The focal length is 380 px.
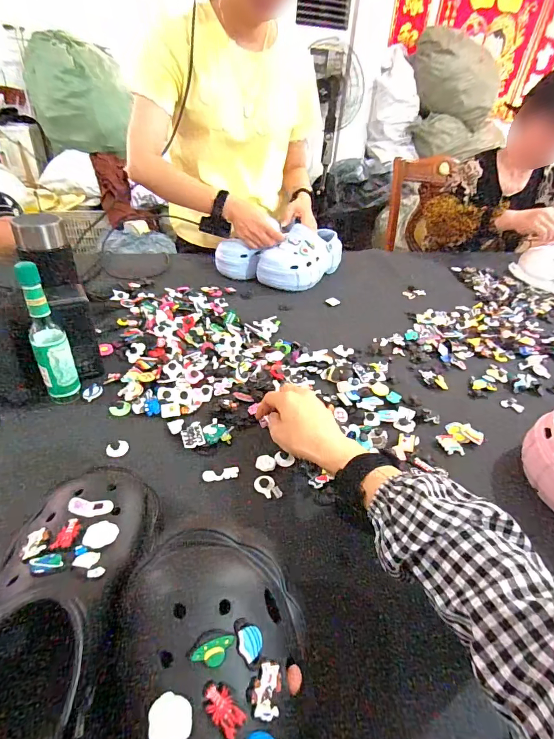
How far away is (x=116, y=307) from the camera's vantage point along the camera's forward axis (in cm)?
72.5

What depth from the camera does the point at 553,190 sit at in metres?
1.218

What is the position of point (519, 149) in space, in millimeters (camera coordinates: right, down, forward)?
(724, -656, 1137)

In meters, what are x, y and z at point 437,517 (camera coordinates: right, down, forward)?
(0.120, 0.110, 0.285)

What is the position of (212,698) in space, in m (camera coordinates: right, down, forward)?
(-0.036, 0.183, 0.212)

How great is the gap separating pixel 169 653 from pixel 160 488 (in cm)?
21.3

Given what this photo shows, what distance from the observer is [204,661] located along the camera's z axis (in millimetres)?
219

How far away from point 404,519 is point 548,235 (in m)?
0.979

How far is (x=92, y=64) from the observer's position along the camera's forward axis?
7.143ft

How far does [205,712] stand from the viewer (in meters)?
0.209

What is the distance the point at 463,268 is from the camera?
1.029m

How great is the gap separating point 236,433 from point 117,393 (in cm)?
18.4

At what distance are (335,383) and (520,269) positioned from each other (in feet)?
2.365

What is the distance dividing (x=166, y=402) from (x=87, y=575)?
0.287m

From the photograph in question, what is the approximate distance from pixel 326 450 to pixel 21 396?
16.46 inches

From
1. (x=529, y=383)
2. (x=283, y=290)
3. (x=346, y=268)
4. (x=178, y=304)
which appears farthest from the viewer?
(x=346, y=268)

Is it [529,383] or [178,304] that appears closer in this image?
[529,383]

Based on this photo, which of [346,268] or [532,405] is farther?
[346,268]

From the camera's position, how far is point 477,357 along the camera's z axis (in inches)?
27.02

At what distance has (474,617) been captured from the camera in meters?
0.240

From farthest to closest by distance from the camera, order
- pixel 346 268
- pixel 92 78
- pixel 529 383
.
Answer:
pixel 92 78 > pixel 346 268 > pixel 529 383

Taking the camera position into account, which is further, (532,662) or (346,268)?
(346,268)

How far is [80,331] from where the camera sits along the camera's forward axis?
0.518m
